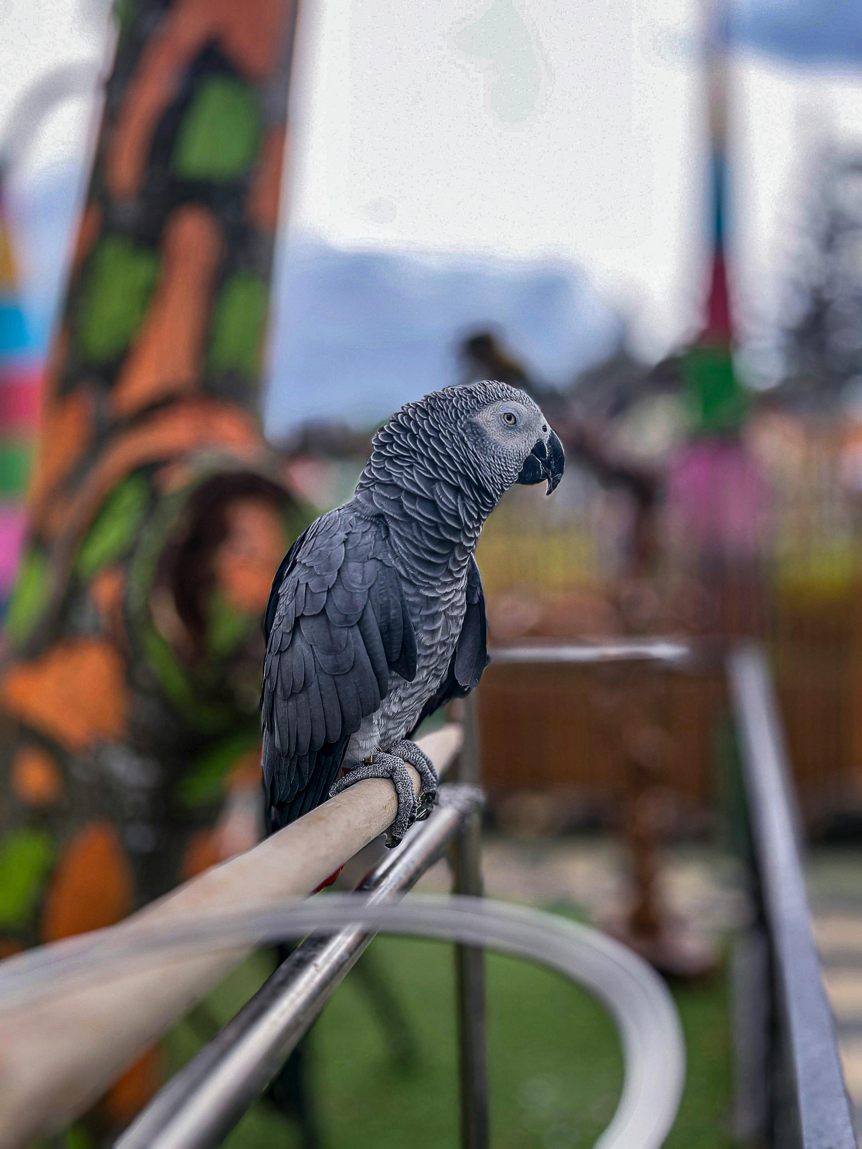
(1) The african grey parrot at pixel (392, 599) is how far from the camera, in m? Just the number.
Solution: 0.795
(2) is point (189, 977) nearer to camera compared to point (297, 646)
Write 1 for yes and 0 for no.
Solution: 1
(3) In this picture, how far from the camera is point (319, 608), in m? Just the number.
Solution: 0.788
(4) Tell me how far into the scene point (309, 688) sits, measured from the camera. Give it in m. Just the number.
Solution: 0.793
(5) Not the pixel distance, the real one: how far is point (297, 646) from the african grey parrot at pixel (392, 599), in m? Just the number.
Solution: 0.057
(6) If you stretched a string from point (319, 608) straight to point (309, 688), how long would it be, in m? Just the number.
Solution: 0.044
